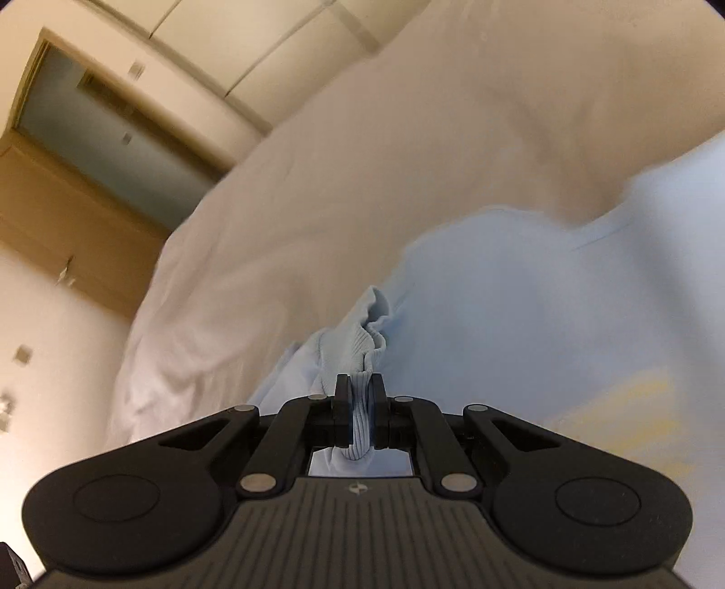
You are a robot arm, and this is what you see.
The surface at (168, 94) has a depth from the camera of 1.4 m.
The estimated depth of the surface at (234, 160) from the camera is 1.8 m.
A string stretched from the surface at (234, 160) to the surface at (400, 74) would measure 1.7 m.
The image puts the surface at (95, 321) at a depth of 1.5 m.
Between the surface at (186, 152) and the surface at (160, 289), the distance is 2.6 m.
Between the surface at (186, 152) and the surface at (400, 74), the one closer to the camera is the surface at (400, 74).
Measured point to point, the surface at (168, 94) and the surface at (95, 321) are 1.4 m apart.
